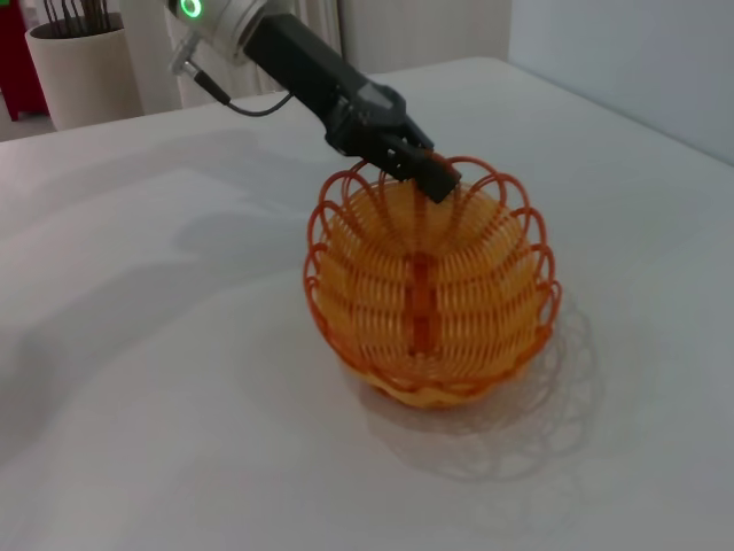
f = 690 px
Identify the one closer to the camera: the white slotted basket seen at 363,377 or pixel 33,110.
Not in the image.

180 mm: is the basket seen at 430,299 farther than that from the camera?
Yes.

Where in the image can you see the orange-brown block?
Orange-brown block not found.

